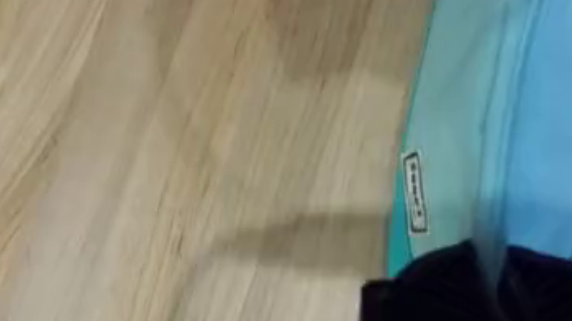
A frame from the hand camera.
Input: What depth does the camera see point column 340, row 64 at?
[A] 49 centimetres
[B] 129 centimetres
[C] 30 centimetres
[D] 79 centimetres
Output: [C] 30 centimetres
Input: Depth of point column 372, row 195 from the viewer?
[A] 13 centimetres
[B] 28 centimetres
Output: [B] 28 centimetres
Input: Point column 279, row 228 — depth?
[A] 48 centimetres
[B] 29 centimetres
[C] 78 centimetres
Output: [B] 29 centimetres
